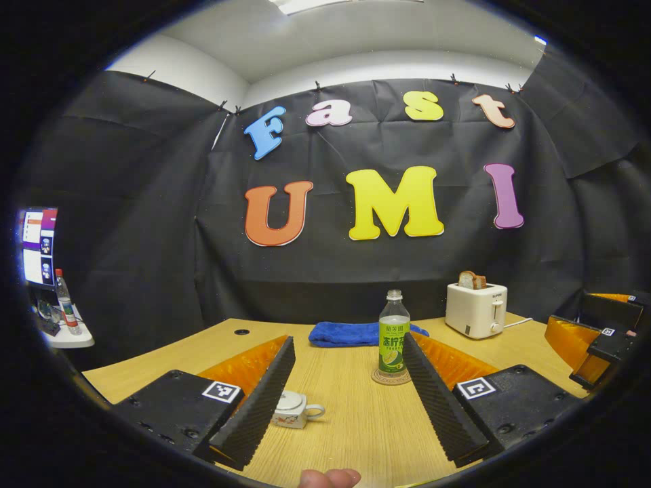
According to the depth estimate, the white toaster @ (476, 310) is 41.4 cm from the camera.
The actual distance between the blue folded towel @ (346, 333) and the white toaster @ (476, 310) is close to 36.5 cm.
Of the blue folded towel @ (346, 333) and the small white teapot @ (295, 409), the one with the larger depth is the blue folded towel.
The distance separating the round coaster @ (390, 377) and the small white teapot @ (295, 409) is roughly 21.2 cm.
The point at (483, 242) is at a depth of 60.1 cm.
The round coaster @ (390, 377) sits 33.3 cm from the camera.
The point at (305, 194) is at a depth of 82.5 cm.
